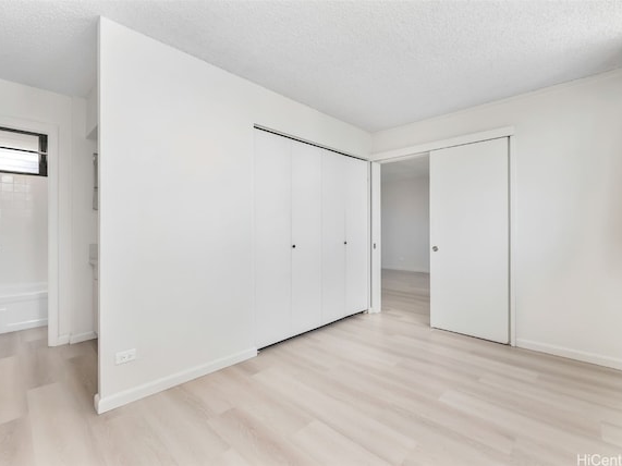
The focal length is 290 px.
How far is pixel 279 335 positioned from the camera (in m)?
2.95

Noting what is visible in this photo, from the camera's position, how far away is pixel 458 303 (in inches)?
127

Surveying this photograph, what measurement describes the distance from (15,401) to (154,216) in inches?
59.8

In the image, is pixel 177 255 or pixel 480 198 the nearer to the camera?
pixel 177 255

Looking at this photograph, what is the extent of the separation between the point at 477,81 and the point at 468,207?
1246 millimetres

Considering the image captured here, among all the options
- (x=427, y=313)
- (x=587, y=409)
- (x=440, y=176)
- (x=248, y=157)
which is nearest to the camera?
(x=587, y=409)

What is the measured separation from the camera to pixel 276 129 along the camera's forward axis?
286cm

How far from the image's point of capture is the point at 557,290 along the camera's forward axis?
2.65m

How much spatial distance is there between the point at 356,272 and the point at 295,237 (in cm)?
121

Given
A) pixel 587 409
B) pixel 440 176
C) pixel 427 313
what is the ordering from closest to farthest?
pixel 587 409 < pixel 440 176 < pixel 427 313

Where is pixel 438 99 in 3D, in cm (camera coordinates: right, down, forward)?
(131, -137, 296)

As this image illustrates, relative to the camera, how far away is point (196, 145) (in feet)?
7.61

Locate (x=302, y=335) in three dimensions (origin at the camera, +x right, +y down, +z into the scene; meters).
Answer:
(-0.09, 1.13, 3.21)

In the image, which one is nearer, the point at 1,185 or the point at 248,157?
the point at 248,157

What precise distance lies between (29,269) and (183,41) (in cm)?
385

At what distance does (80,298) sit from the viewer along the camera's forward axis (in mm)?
3113

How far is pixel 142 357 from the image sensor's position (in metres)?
2.05

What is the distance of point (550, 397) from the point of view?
76.5 inches

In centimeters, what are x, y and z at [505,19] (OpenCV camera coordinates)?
(123, -135, 181)

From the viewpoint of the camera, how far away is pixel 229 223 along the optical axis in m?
2.51

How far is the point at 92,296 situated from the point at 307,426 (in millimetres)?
2790

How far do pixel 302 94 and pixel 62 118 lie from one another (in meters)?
2.42

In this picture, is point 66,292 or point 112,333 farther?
point 66,292
